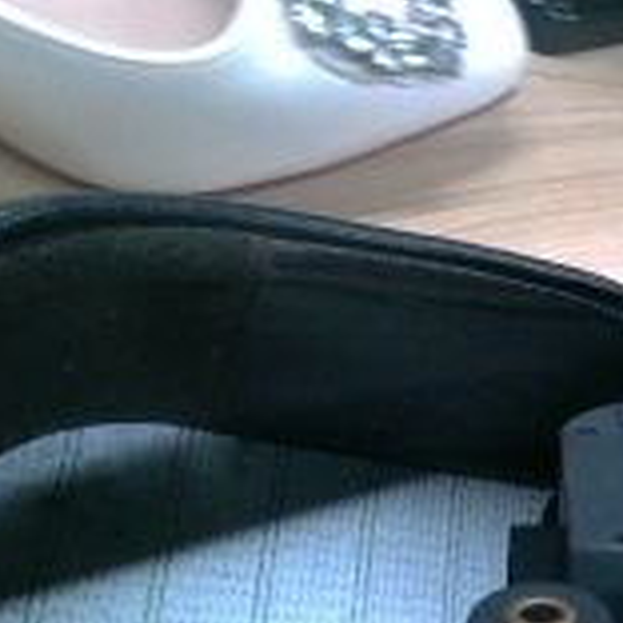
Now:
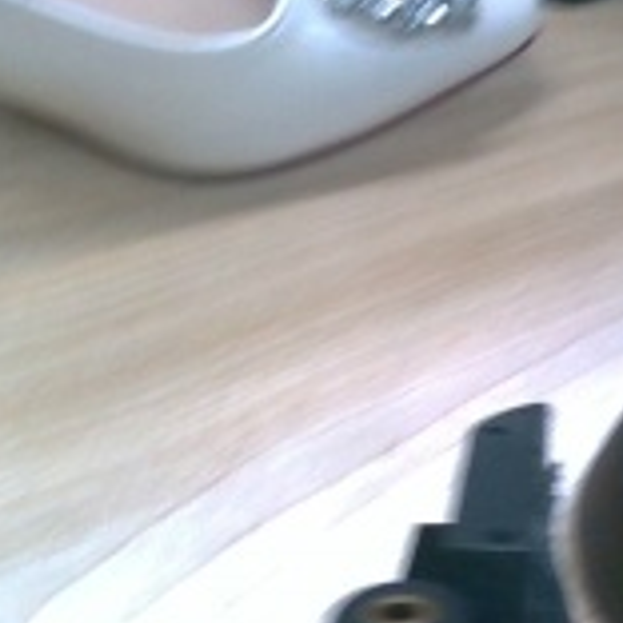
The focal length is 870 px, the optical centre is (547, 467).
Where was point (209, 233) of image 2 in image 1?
hidden
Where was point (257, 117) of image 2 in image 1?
[199, 141]
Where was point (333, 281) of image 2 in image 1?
hidden
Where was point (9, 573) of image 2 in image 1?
out of view
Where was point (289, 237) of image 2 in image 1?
hidden
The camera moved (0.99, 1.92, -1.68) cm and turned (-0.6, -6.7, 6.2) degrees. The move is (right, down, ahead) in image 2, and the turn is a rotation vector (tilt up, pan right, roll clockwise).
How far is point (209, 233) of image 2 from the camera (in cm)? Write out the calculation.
Match in image 1: hidden, so can't triangulate
Depth by eye ≈ 20.8 cm
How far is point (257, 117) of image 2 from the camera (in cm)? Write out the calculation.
Match in image 1: (199, 141)
Lens distortion: small
Without the rotation = (199, 141) rotated by (0.6, 6.7, -6.2) degrees = (279, 177)
Disparity in y = 177 - 117 = 60 px
Pixels from centre = 177 - 467 = -290 px
Depth = (focal length · move down - pixels from centre · move ahead) / disparity = (870 · 1.92 - (-290) · (-1.68)) / 60 = (1670.4 - 487.2) / 60 = 1183.2 / 60 = 19.7 cm
